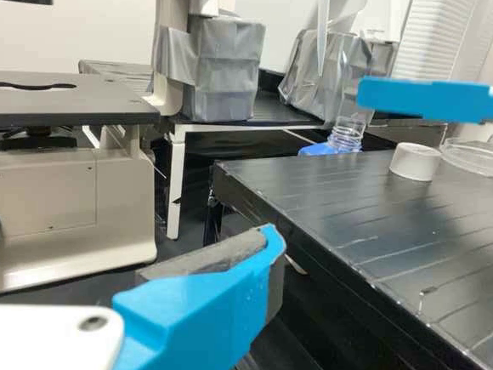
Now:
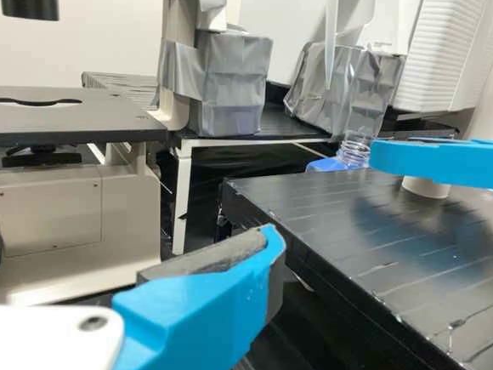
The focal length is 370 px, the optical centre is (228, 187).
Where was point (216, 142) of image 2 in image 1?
[209, 127]
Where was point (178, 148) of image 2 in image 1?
[172, 133]
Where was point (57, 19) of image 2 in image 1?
[51, 2]
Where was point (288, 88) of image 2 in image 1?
[283, 76]
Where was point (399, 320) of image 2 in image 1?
[373, 286]
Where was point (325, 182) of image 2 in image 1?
[316, 164]
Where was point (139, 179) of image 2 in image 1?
[133, 162]
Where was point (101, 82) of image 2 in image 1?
[97, 70]
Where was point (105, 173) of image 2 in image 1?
[100, 157]
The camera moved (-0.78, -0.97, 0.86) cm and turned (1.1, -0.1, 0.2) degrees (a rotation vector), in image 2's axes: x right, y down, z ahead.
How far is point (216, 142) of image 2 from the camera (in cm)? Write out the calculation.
Match in image 1: (209, 127)
Lens distortion: small
Without the rotation = (209, 127) rotated by (-1.1, 0.1, -0.2) degrees = (210, 134)
Shift in y = 134 - 142 = -8 px, too small to triangulate
Depth by eye ~ 43.5 cm
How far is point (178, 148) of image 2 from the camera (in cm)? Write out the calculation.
Match in image 1: (172, 133)
Lens distortion: small
Without the rotation = (172, 133) rotated by (-1.1, 0.1, -0.2) degrees = (173, 140)
Shift in y = 140 - 148 = -8 px, too small to triangulate
Depth by eye ~ 42.1 cm
